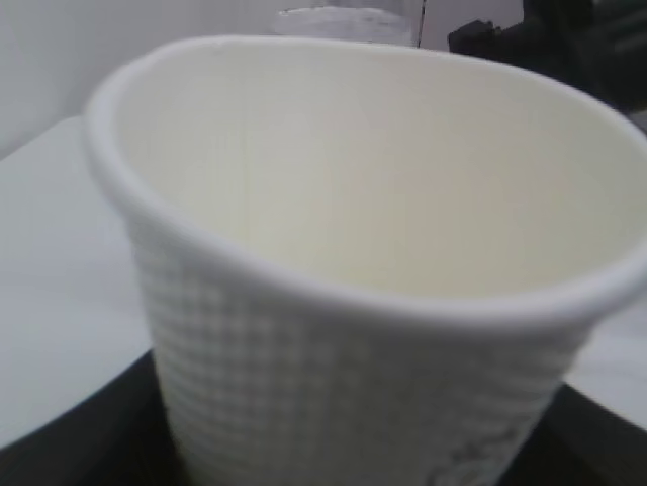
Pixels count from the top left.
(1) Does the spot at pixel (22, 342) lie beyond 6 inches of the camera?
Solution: yes
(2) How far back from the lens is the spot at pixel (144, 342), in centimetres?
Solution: 27.8 centimetres
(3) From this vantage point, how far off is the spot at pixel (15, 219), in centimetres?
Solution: 37.6 centimetres
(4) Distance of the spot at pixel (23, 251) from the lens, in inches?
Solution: 13.5 inches
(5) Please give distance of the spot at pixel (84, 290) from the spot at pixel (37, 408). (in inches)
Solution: 3.4 inches
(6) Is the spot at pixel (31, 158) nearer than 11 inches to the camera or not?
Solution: no
